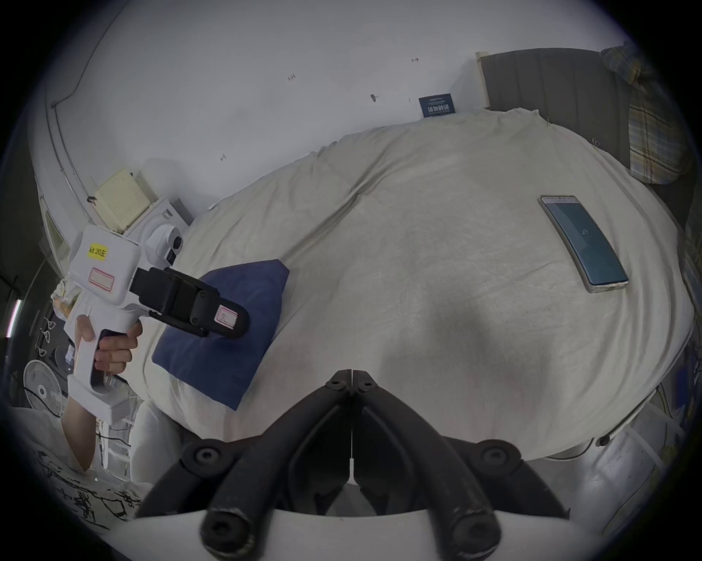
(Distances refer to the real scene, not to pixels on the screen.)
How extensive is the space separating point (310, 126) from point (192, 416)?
1.244 m

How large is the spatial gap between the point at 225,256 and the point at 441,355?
48.6cm

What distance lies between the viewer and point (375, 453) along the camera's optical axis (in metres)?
0.060

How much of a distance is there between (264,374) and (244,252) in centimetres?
29.5

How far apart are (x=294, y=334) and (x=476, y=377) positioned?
0.612 feet

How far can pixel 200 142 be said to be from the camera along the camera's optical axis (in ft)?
3.042

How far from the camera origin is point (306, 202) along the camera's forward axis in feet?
1.449

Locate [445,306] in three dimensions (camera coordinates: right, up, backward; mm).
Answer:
(87, -24, -179)

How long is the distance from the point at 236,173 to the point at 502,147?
1.415m

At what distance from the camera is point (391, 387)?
154 millimetres

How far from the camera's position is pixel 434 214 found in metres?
0.263

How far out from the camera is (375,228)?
0.290m

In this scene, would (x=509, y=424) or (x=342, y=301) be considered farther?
(x=342, y=301)

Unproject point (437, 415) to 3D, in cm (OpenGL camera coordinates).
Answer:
(6.5, -10.2, -12.7)

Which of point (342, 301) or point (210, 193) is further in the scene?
point (210, 193)

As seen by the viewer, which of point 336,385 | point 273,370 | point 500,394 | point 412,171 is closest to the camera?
point 336,385

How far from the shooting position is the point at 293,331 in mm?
227

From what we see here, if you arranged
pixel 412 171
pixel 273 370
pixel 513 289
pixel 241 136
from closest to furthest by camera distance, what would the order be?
pixel 513 289, pixel 273 370, pixel 412 171, pixel 241 136

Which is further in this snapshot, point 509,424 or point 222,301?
point 222,301

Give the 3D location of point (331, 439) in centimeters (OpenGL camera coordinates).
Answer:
(-0.7, -6.1, -6.4)

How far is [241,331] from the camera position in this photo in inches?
7.19

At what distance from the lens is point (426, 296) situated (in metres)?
0.193

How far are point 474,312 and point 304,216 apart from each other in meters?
0.351
